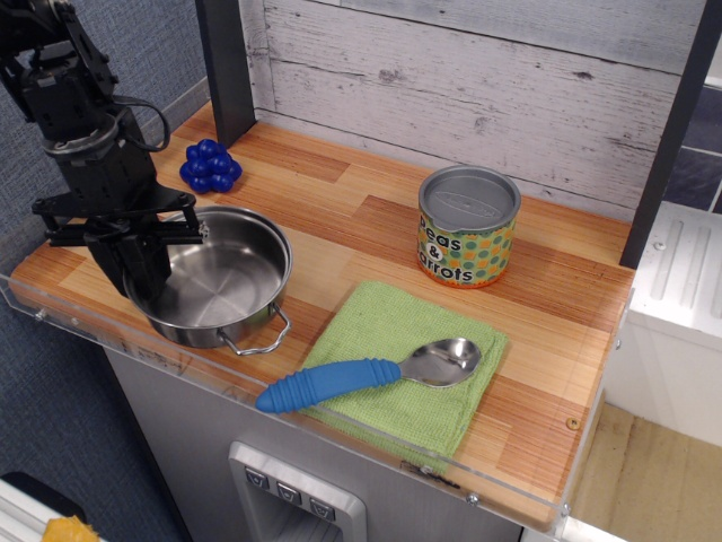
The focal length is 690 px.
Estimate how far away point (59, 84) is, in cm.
34.0
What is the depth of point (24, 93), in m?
0.340
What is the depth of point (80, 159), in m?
0.365
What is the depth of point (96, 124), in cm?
35.7
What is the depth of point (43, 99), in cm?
34.3
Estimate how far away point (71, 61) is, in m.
0.355
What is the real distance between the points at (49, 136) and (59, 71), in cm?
3.3
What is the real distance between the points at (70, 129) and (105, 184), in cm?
3.4
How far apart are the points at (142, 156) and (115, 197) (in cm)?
3.6
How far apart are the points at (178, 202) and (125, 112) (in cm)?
6.0
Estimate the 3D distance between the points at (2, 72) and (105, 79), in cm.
4.9
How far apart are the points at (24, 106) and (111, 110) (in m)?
0.049
